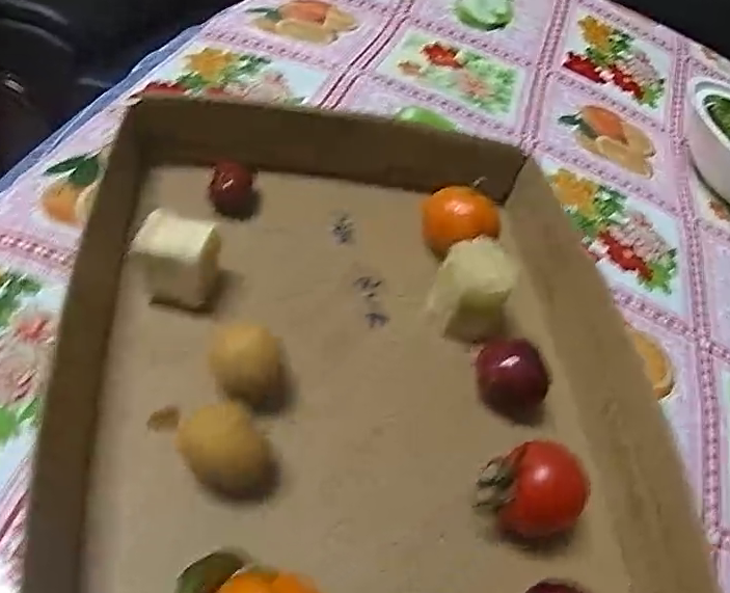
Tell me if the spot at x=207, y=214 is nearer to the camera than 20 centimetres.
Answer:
No
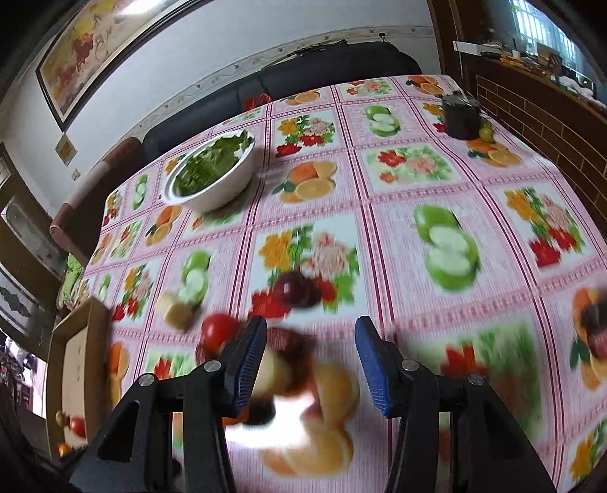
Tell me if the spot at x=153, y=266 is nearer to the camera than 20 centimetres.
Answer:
No
